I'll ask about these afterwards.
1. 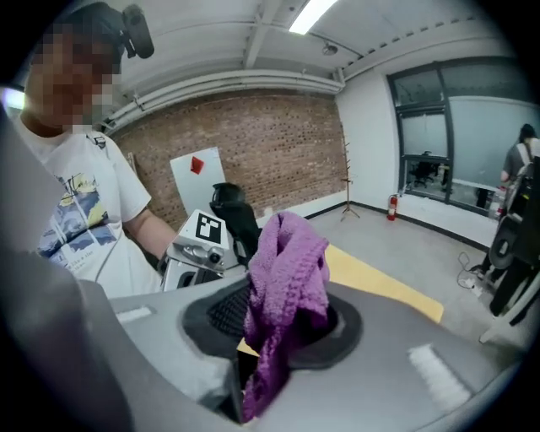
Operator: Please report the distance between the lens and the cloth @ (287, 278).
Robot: I'd estimate 0.07 m.
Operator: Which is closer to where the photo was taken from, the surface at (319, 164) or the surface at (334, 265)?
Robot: The surface at (334, 265) is closer to the camera.
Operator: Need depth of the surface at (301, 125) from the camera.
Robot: Roughly 1.88 m from the viewpoint.
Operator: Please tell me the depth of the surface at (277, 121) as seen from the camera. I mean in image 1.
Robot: It's about 1.75 m away.
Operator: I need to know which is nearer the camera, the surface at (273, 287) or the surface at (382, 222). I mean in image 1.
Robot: Should be the surface at (273, 287).
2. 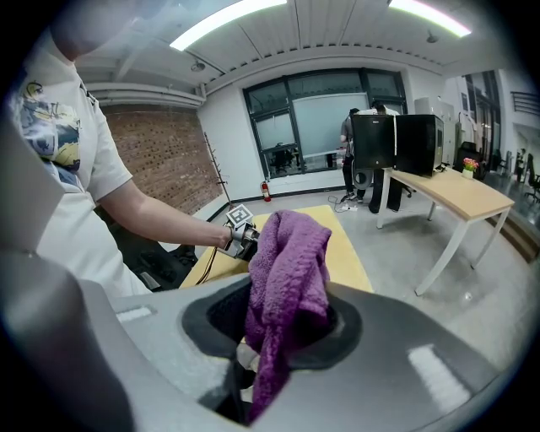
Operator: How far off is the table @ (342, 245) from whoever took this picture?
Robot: Somewhere near 0.39 m.
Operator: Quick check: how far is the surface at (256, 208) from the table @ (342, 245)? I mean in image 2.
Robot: ~2.21 m
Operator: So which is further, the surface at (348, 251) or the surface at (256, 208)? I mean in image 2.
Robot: The surface at (256, 208).
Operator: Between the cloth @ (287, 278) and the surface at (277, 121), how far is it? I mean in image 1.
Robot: 2.23 m or so.
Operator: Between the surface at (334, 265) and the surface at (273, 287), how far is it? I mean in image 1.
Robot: Looks like 0.53 m.
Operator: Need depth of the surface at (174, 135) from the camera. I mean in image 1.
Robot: Approximately 1.33 m.
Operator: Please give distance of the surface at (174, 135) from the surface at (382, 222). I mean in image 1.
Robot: Just about 3.39 m.
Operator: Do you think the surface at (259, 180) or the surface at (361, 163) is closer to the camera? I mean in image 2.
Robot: The surface at (361, 163).
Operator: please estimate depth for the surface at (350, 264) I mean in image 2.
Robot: The camera is 0.32 m from the surface at (350, 264).
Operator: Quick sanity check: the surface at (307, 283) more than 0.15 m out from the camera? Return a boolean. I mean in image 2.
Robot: False
